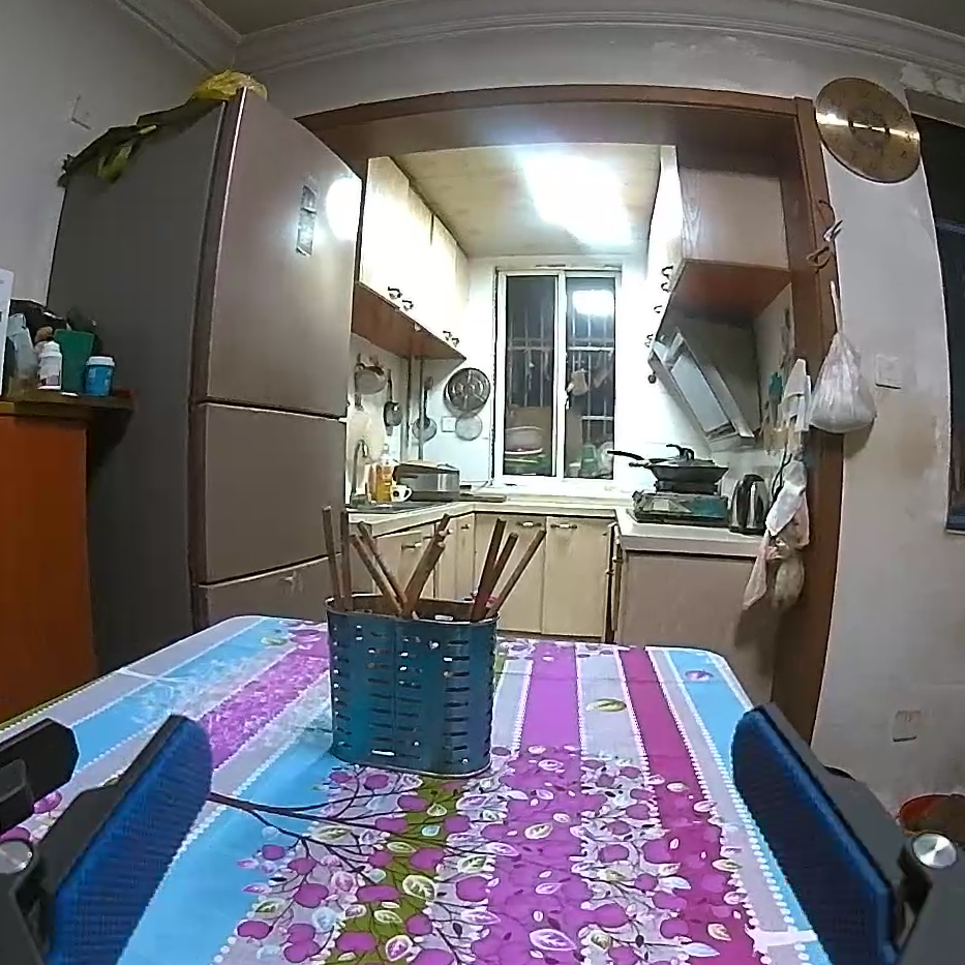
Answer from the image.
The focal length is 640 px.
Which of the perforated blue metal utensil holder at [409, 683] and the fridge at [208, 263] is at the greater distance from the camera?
the fridge
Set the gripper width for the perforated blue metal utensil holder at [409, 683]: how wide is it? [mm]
141 mm
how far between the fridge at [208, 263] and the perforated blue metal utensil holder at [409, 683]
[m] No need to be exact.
0.98 m
